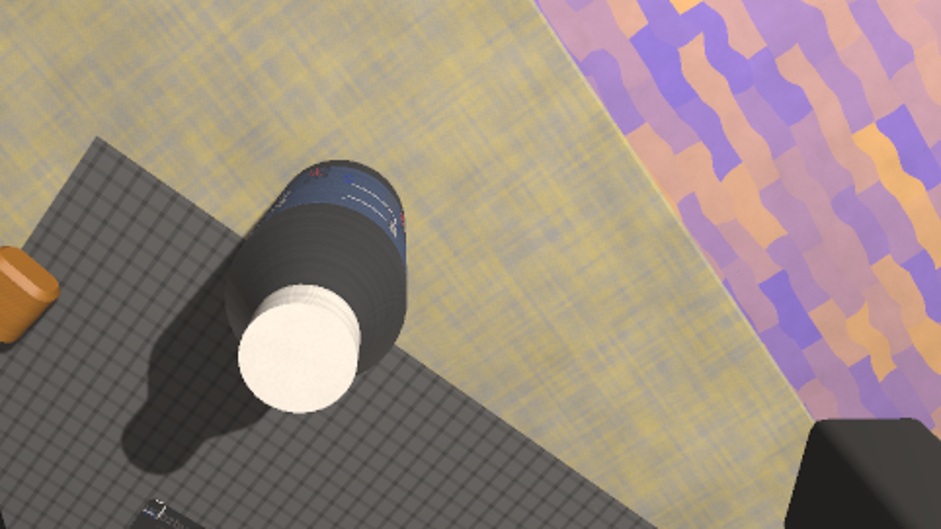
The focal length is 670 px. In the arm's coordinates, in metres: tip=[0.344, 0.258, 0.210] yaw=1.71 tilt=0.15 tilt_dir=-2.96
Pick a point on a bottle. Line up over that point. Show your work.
Bottle: pixel (319, 285)
Going straight down, the gripper lands at: (398, 152)
Error right in the image ≈ -0.022 m
Error up in the image ≈ -0.017 m
Image right, in the arm's axes = (cos(yaw), sin(yaw)) = (cos(1.71), sin(1.71)) = (-0.139, 0.990)
Image up, in the arm's axes = (-sin(yaw), cos(yaw)) = (-0.990, -0.139)
Move = error right * image right + error up * image up = -0.022 * (-0.139, 0.990) + (-0.017) * (-0.990, -0.139) = (0.020, -0.019) m
New position = tip + move = (0.344, 0.258) + (0.020, -0.019) = (0.364, 0.239) m
Length of the move = sqrt(0.020^2 + (-0.019)^2) = 0.028 m
Lined up before the move (within 0.02 m)? 0.028 >= 0.02, so no
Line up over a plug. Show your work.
Plug: pixel (2, 297)
Going straight down, the gripper lands at: (398, 152)
Error right in the image ≈ -0.164 m
Error up in the image ≈ -0.057 m
Image right, in the arm's axes = (cos(yaw), sin(yaw)) = (cos(1.71), sin(1.71)) = (-0.139, 0.990)
Image up, in the arm's axes = (-sin(yaw), cos(yaw)) = (-0.990, -0.139)
Move = error right * image right + error up * image up = -0.164 * (-0.139, 0.990) + (-0.057) * (-0.990, -0.139) = (0.079, -0.154) m
New position = tip + move = (0.344, 0.258) + (0.079, -0.154) = (0.423, 0.104) m
Length of the move = sqrt(0.079^2 + (-0.154)^2) = 0.173 m
Lined up before the move (within 0.02 m)? 0.173 >= 0.02, so no
